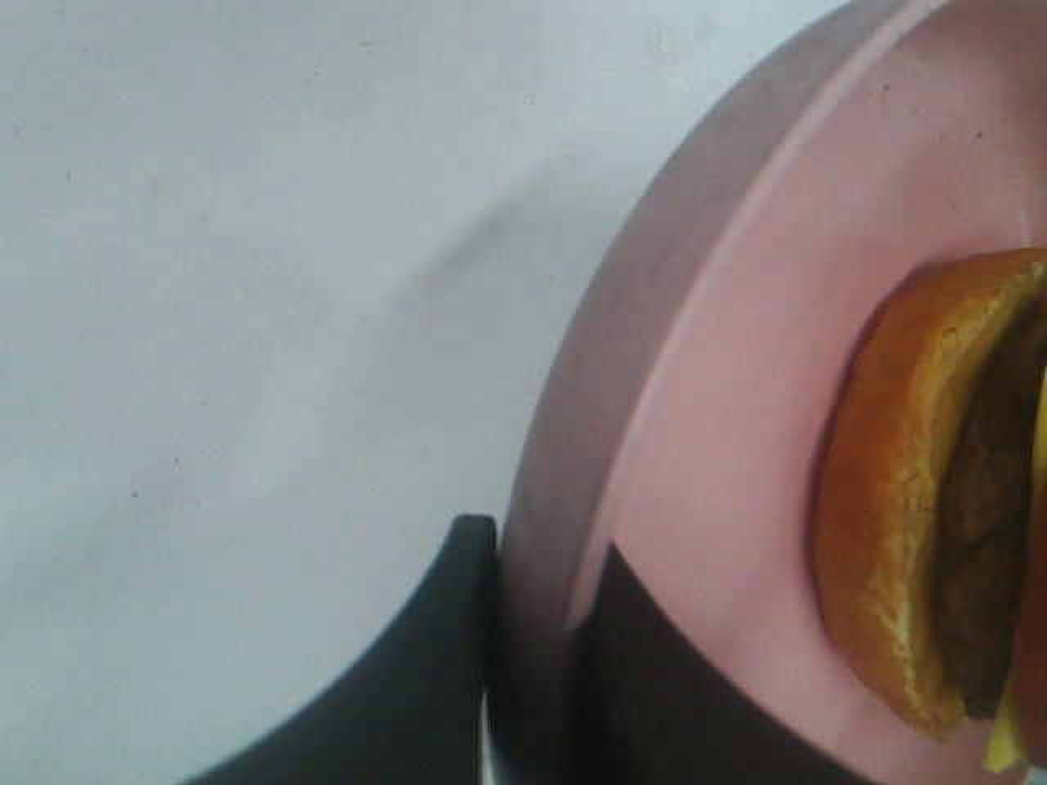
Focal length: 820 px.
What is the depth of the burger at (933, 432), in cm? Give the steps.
Physical size: about 8.3 cm
Opposite edges: (911, 725), (947, 264)
Apparent size = sqrt((947 - 911)^2 + (725 - 264)^2) = 462 px
Distance from the camera = focal length * physical size / apparent size = 820 * 8.3 / 462 = 14.7 cm
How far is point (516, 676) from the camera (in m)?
0.089
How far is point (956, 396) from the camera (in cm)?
14.2
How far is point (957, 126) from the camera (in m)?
0.145
